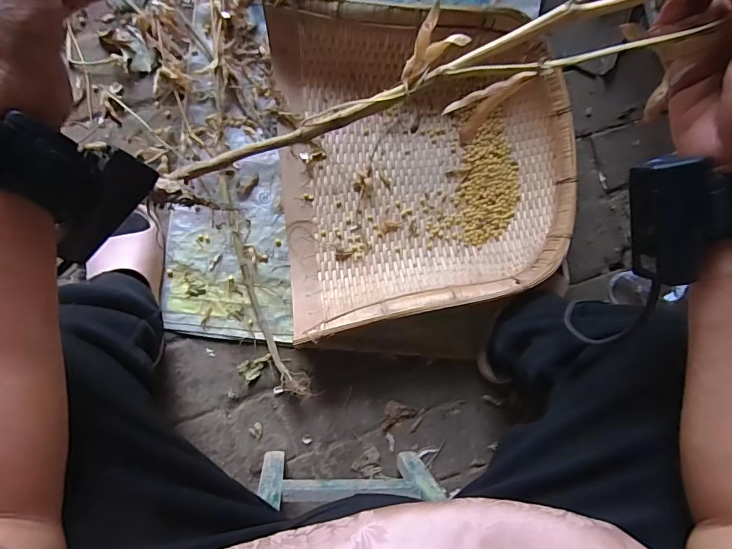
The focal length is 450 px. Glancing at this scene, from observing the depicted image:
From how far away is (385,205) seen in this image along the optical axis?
720 millimetres

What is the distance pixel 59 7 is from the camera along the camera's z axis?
0.706 ft

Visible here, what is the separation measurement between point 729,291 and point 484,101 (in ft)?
0.584

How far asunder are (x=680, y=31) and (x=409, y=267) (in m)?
0.490

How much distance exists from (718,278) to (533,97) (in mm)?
542

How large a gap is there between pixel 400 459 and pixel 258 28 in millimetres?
714

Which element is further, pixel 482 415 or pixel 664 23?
pixel 482 415

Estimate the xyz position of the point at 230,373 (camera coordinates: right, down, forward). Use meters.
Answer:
(-0.210, 0.155, 0.687)

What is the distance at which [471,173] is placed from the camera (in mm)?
742

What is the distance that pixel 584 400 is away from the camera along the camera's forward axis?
363 mm

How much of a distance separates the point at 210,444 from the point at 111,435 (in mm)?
425

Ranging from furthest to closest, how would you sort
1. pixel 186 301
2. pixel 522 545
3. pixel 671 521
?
1. pixel 186 301
2. pixel 671 521
3. pixel 522 545

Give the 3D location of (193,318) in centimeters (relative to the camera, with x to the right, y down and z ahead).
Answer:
(-26.2, 6.8, 67.6)

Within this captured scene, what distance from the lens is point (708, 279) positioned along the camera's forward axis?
0.851ft

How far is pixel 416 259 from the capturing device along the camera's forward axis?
2.357ft

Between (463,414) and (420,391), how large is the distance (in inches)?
3.35

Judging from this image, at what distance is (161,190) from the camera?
0.366 m

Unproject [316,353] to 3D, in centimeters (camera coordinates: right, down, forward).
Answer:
(-7.8, 12.5, 69.7)

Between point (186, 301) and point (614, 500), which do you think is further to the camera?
point (186, 301)

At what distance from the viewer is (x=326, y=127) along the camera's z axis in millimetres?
324

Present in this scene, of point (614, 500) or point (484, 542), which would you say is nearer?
point (484, 542)

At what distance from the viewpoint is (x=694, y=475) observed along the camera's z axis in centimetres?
27.1

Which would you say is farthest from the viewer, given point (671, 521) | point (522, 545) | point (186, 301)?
point (186, 301)
